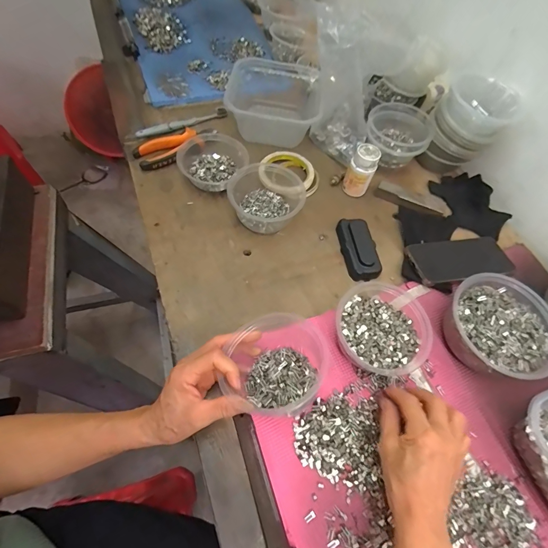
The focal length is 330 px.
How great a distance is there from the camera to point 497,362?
15.38 inches

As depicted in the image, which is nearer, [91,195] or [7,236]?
[7,236]

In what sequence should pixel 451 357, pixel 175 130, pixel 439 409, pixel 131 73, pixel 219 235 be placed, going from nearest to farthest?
pixel 439 409 → pixel 451 357 → pixel 219 235 → pixel 175 130 → pixel 131 73

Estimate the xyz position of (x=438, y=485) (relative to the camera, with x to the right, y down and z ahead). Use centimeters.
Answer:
(14.9, 19.1, 29.8)

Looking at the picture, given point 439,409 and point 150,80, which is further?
point 150,80

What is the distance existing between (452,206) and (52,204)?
701 millimetres

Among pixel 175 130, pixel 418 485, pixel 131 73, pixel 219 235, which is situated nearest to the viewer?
pixel 418 485

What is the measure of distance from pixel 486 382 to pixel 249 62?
66.3 centimetres

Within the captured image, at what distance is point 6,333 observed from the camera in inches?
17.61

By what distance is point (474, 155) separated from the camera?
1.943 feet

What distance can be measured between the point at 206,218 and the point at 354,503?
1.405ft

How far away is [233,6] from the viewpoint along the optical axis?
2.580ft

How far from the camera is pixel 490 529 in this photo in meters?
0.349

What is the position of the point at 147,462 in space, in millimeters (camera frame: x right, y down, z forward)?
(-370, 553, 964)

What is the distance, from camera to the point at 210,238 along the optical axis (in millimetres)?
515

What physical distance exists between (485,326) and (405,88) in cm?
48.0

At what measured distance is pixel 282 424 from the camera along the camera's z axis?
38.1cm

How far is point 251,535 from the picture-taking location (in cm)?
34.1

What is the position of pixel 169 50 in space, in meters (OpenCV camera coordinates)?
(-0.228, -0.489, 0.719)

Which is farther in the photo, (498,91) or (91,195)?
(91,195)

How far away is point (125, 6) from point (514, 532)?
112.8 cm

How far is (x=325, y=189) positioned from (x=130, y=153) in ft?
1.136

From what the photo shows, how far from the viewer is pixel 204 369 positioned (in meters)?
0.343
